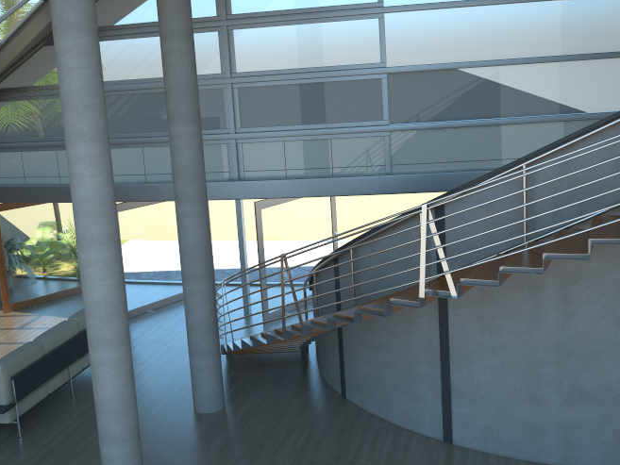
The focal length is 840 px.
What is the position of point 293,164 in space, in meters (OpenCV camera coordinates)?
(-0.27, -1.08, 13.30)

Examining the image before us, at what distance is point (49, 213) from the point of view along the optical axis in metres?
15.4

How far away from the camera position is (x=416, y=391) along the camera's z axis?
355 inches

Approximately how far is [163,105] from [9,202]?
3.45 meters

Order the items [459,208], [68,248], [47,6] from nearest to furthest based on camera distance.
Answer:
[459,208]
[47,6]
[68,248]

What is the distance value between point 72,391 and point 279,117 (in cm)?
526

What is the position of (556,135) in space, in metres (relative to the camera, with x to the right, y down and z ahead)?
(3.72, -1.47, 12.73)

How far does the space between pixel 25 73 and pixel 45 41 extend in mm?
735

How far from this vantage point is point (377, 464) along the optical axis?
8.46 m

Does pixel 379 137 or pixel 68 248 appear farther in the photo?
pixel 68 248

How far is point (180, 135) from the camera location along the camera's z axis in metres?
9.36

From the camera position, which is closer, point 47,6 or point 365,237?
point 365,237

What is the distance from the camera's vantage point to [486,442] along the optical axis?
855 centimetres

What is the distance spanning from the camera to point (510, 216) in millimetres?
7942

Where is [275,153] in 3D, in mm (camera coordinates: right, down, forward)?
(-559, -1266, 13319)

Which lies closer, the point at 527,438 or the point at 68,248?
the point at 527,438

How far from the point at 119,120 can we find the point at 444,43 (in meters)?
5.46

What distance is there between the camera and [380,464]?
8462 millimetres

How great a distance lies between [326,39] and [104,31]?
3.72 m

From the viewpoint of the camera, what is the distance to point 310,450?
886 centimetres

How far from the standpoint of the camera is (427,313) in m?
8.71

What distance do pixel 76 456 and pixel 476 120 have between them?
7.48 meters

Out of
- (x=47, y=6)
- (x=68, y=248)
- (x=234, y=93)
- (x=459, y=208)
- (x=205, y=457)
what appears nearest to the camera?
(x=459, y=208)
